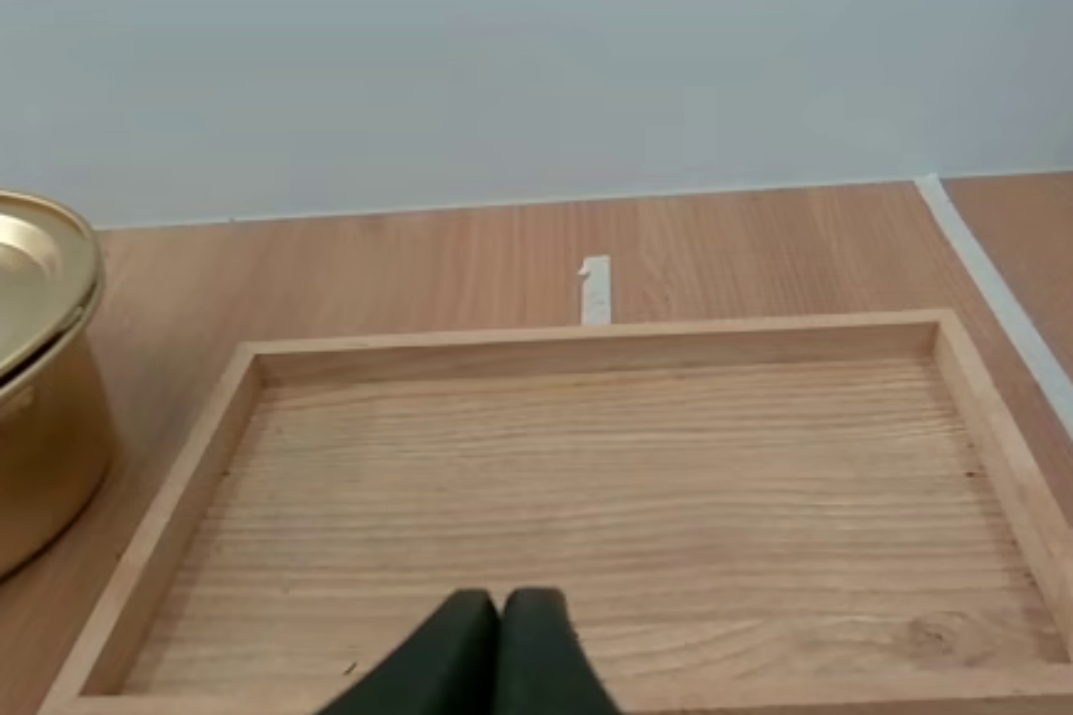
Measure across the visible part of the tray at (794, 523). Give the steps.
True span ≈ 26.2 cm
Edges: (119, 565), (1070, 530)
Span in pixels = √((1070 - 119)² + (565 - 530)²) = 952 px
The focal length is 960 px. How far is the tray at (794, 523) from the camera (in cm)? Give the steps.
Depth = focal length · true span / span in pixels = 960 · 26.2 / 952 = 26.4 cm
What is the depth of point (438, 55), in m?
0.44
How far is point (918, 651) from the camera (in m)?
0.25
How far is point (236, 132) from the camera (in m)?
0.46
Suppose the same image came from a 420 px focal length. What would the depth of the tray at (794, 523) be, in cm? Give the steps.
Depth = focal length · true span / span in pixels = 420 · 26.2 / 952 = 11.6 cm
